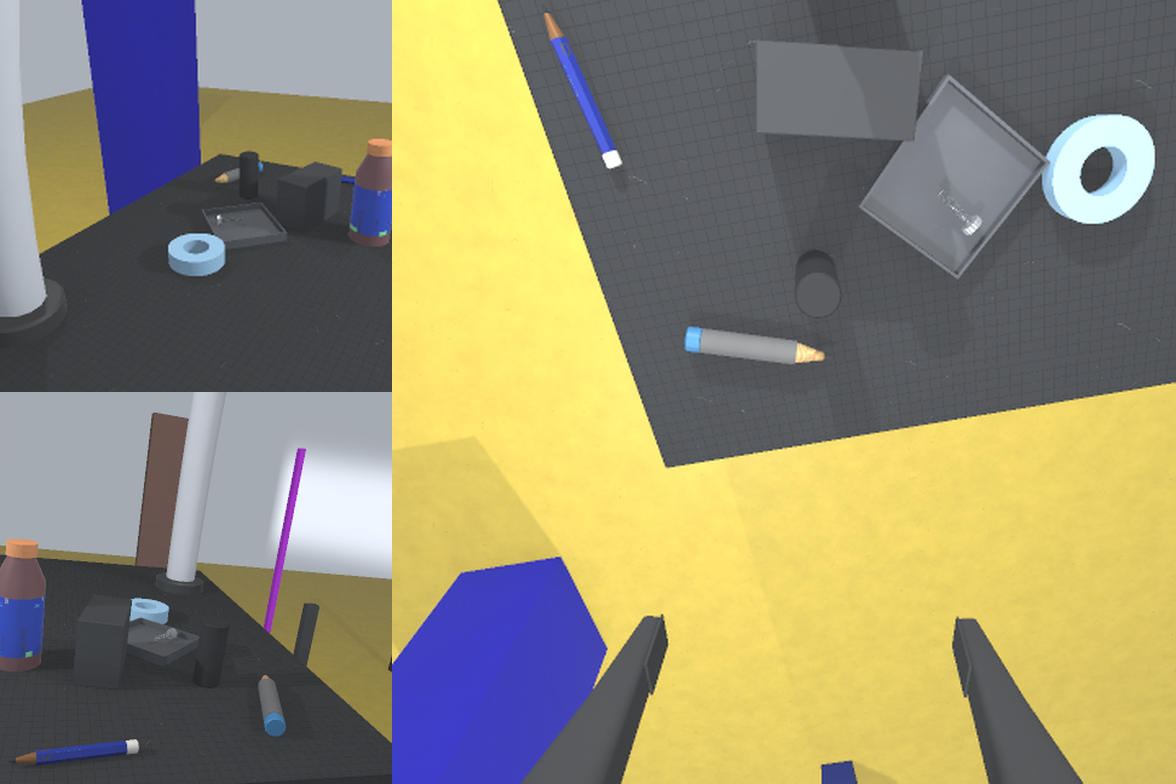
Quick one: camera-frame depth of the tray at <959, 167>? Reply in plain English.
It's about 1.2 ft away.
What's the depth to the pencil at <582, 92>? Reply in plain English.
Depth: 1.2 ft.
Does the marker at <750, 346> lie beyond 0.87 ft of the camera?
Yes.
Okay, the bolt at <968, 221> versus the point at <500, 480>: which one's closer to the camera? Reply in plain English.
The bolt at <968, 221> sits closer.
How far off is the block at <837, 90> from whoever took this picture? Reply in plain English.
1.0 ft from the camera.
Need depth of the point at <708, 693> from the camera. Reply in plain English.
Maybe 6.1 ft.
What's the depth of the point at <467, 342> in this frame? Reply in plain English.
Maybe 4.3 ft.
